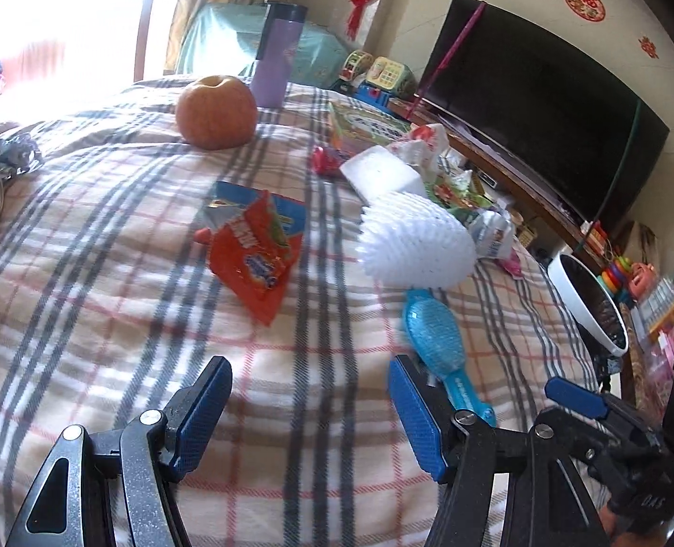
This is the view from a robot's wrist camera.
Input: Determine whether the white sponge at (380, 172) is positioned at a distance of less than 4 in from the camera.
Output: No
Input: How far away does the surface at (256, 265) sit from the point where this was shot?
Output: Around 6.3 in
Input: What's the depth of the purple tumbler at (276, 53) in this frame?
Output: Around 14.0 in
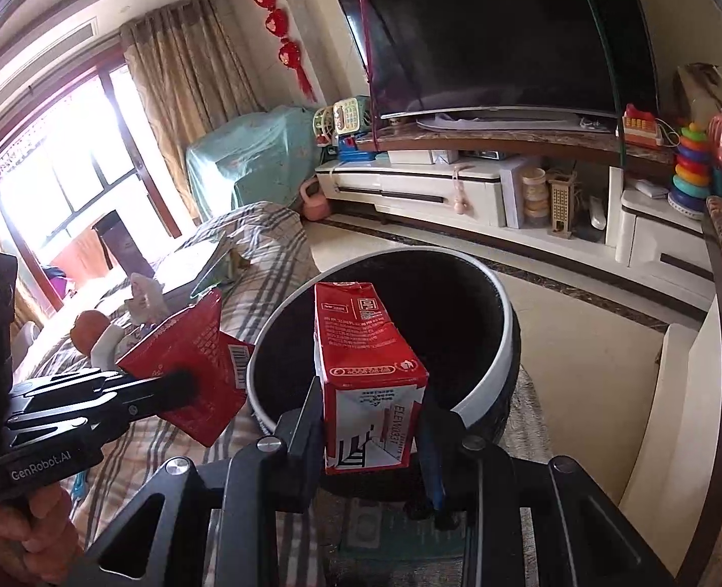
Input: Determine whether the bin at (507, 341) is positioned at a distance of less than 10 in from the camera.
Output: Yes
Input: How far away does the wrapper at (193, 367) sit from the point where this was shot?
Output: Around 5.8 in
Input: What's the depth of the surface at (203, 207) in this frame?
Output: Around 83.8 in
